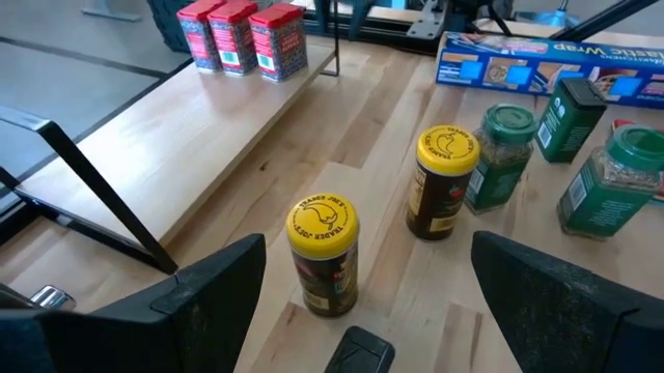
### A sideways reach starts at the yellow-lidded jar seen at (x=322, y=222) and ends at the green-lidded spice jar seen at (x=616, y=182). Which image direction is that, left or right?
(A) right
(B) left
A

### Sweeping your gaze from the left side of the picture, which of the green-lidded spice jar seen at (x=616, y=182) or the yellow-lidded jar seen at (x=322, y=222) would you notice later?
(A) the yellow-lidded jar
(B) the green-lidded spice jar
B

